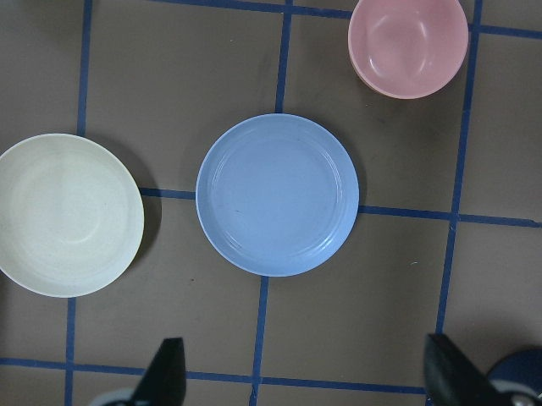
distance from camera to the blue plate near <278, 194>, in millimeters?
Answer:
504 mm.
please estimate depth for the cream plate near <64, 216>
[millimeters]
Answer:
497 mm.
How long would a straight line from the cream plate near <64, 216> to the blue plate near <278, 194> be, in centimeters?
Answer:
27.1 cm.
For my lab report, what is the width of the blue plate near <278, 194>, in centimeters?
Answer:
20.4 cm.
